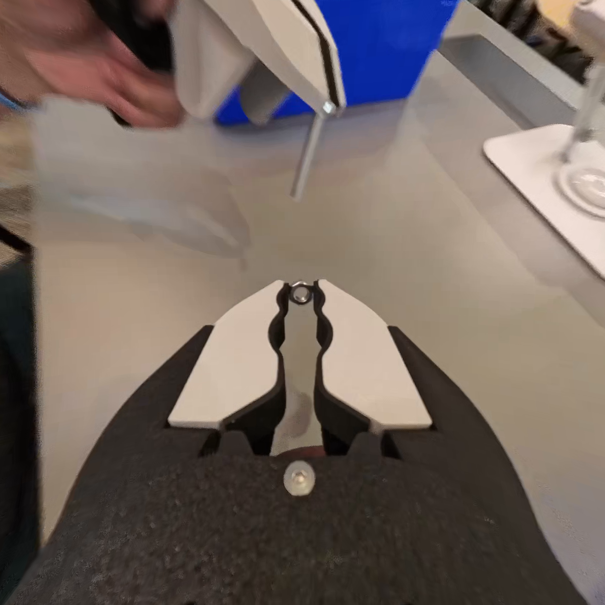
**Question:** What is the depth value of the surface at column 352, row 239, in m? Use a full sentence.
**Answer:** The surface at column 352, row 239 appears at a camera distance of 0.249 meters.

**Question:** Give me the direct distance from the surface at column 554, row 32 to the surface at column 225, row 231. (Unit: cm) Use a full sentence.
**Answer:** Measured in 3D, the distance from the surface at column 554, row 32 to the surface at column 225, row 231 is 352.0 centimeters.

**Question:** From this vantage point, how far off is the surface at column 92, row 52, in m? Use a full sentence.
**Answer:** Seen from the camera, the surface at column 92, row 52 lies at a depth of 0.140 meters.

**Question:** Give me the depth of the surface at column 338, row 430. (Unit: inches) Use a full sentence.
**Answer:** The distance from the camera to the surface at column 338, row 430 is 2.8 inches.

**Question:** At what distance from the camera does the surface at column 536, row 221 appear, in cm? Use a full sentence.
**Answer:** Seen from the camera, the surface at column 536, row 221 lies at a depth of 27.7 centimeters.

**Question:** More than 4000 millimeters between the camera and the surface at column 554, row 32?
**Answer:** No

